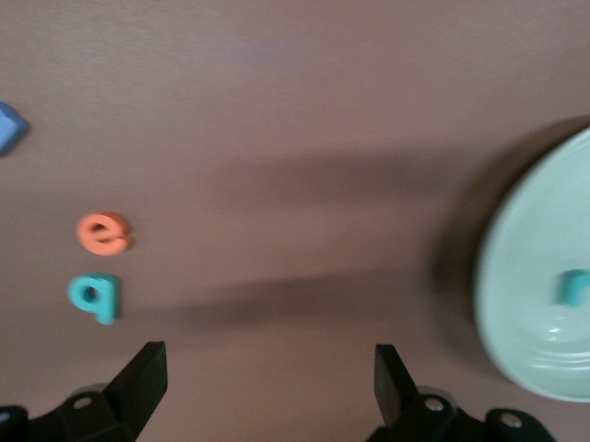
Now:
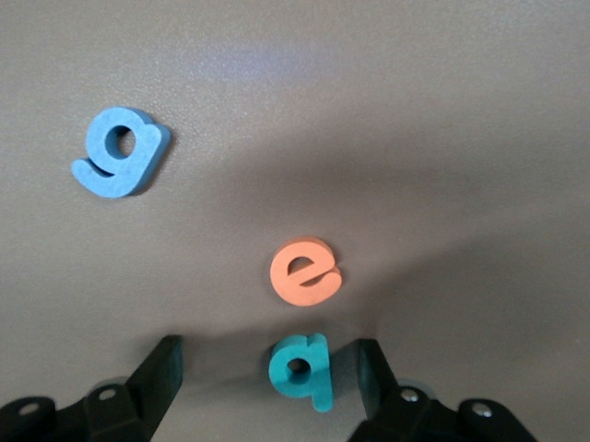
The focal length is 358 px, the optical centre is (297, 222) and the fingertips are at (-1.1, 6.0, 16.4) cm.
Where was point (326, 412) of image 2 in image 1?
[108, 326]
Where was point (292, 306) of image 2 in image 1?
[91, 253]
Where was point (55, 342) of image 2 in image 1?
out of view
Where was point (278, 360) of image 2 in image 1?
[76, 285]
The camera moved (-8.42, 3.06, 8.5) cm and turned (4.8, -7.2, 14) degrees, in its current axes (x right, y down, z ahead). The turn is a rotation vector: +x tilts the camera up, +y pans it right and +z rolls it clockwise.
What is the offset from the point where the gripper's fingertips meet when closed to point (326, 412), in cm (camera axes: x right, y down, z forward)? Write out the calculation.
In image 1: (108, 326)
Lens distortion: small
Corrected for the turn = (108, 326) rotated by (-4.8, 7.2, -14) degrees = (190, 390)
Parallax in x = 190 − 326 = -136 px
Pixels from centre = 190 − 297 = -107 px
Depth = (focal length × move right − pixels from centre × move ahead) / parallax = (358 × (-8.42) − (-107) × 8.5) / (-136) = (-3014.36 − (-909.5)) / (-136) = -2104.86 / (-136) = 15.5 cm
Right of the camera = (x − centre x) × depth / focal length = (326 − 297) × 15.5 / 358 = 1.3 cm
Down from the camera = (y − centre y) × depth / focal length = (412 − 222) × 15.5 / 358 = 8.2 cm
Offset = (right, down, depth) − fingertips = (1.3, 8.2, 15.5) − (-1.1, 6.0, 16.4) = (2.4, 2.2, -0.9) cm
Would closing now pinch that exact spot? no
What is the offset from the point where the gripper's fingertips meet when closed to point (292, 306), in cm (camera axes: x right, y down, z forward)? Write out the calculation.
In image 1: (91, 253)
Lens distortion: small
Corrected for the turn = (91, 253) rotated by (-4.8, 7.2, -14) degrees = (160, 322)
Parallax in x = 160 − 292 = -132 px
Pixels from centre = 160 − 297 = -137 px
Depth = (focal length × move right − pixels from centre × move ahead) / parallax = (358 × (-8.42) − (-137) × 8.5) / (-132) = (-3014.36 − (-1164.5)) / (-132) = -1849.86 / (-132) = 14.0 cm
Right of the camera = (x − centre x) × depth / focal length = (292 − 297) × 14.0 / 358 = -0.2 cm
Down from the camera = (y − centre y) × depth / focal length = (306 − 222) × 14.0 / 358 = 3.3 cm
Offset = (right, down, depth) − fingertips = (-0.2, 3.3, 14.0) − (-1.1, 6.0, 16.4) = (0.9, -2.7, -2.4) cm
Would closing now pinch that exact spot? no
